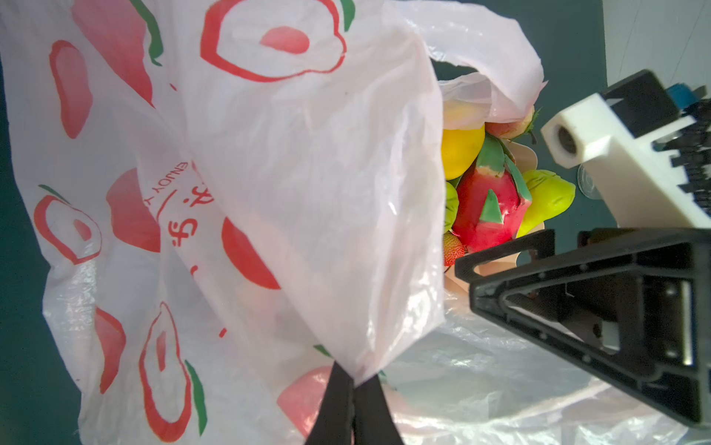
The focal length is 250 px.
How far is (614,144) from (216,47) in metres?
0.19

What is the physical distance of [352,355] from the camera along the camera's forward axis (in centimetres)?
8.5

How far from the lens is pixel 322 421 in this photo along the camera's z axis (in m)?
0.06

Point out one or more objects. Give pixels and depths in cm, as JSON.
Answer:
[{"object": "dragon fruit", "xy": [485, 208], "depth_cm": 29.0}]

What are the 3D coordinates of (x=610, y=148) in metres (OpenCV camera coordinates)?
(0.128, -0.033, 0.122)

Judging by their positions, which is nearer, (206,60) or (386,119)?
(386,119)

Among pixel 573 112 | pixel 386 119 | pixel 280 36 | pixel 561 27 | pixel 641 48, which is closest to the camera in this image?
pixel 386 119

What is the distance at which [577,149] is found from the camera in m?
0.13

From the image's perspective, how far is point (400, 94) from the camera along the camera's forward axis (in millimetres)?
84

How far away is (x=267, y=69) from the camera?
0.322 feet

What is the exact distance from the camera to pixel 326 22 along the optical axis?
10.1 cm

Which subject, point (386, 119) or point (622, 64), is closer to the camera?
point (386, 119)

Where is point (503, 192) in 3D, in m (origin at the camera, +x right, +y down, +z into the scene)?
(0.180, -0.031, 0.289)

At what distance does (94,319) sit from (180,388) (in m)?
0.09

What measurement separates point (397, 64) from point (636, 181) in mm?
128

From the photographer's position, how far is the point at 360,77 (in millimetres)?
92

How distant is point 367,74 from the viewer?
0.302 feet
